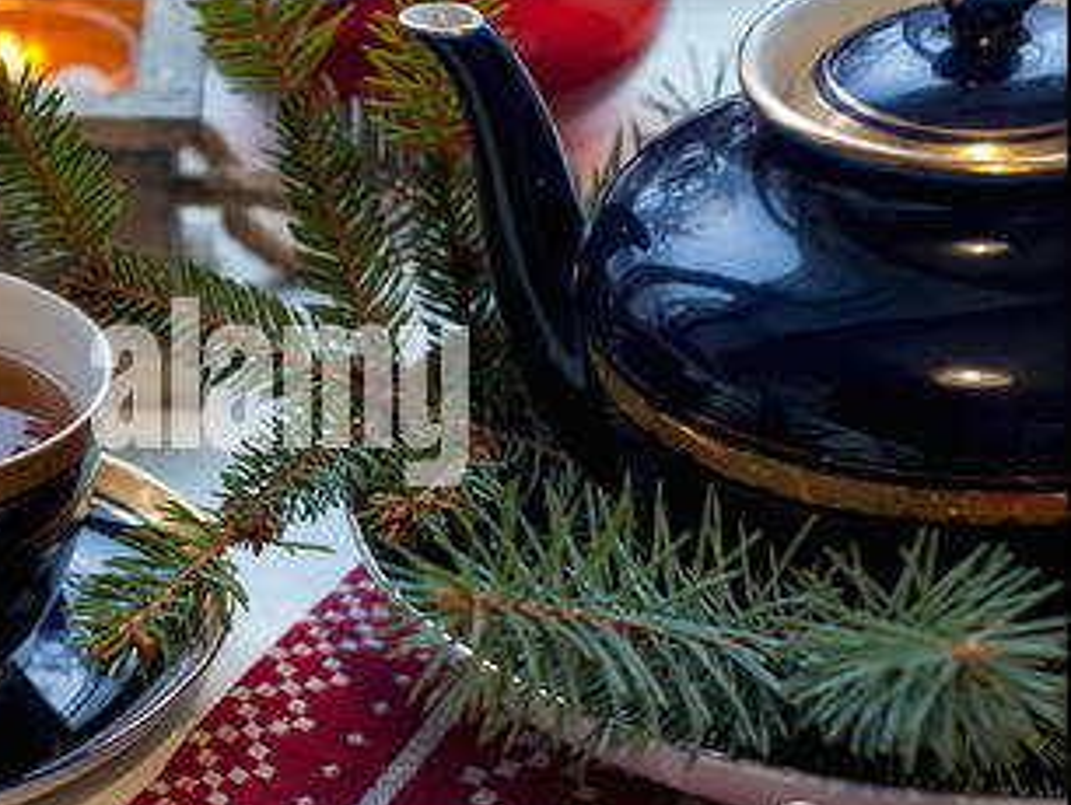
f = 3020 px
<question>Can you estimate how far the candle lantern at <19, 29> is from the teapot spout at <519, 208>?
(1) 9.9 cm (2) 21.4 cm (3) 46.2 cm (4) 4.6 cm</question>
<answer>(2) 21.4 cm</answer>
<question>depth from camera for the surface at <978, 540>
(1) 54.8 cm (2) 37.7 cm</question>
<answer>(1) 54.8 cm</answer>
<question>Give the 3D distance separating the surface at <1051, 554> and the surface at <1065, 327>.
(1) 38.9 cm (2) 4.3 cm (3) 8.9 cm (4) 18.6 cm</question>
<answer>(2) 4.3 cm</answer>
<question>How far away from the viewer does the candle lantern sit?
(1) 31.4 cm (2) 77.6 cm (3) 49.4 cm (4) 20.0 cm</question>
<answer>(2) 77.6 cm</answer>
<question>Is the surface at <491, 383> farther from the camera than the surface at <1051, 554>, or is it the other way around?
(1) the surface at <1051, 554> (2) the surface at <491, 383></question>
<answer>(2) the surface at <491, 383></answer>
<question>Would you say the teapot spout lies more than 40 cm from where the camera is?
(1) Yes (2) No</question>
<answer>(1) Yes</answer>
